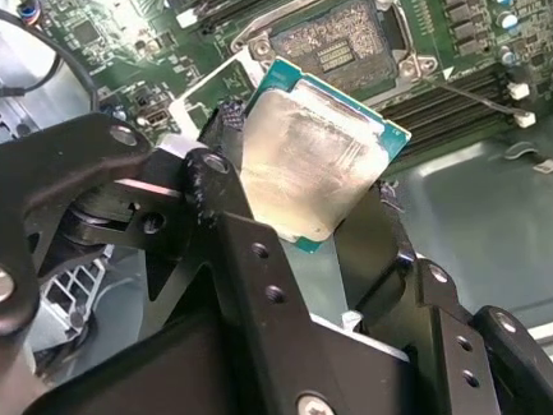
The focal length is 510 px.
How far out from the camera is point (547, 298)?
0.732ft

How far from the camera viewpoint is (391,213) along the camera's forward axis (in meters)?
0.14

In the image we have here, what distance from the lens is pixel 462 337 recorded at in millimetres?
97

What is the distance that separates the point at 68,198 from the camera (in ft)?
0.28

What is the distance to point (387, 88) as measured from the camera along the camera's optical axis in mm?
298

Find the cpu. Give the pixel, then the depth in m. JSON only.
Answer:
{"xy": [313, 171], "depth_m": 0.147}

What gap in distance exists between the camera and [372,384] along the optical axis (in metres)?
0.08

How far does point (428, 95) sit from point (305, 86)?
18.8 centimetres

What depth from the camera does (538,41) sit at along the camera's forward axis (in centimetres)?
28.3

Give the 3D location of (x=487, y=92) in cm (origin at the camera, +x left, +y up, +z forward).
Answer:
(-12.4, 6.8, 29.9)

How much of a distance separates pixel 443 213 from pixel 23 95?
0.26 m

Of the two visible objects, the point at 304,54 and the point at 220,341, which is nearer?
the point at 220,341

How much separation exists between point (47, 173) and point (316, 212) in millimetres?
88

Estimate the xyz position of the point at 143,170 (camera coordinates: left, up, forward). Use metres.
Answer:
(0.028, 0.008, 0.106)

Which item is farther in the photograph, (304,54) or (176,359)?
(304,54)

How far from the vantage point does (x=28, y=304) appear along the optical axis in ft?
0.20

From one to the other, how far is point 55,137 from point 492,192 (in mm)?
258

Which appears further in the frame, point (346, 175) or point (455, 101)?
point (455, 101)
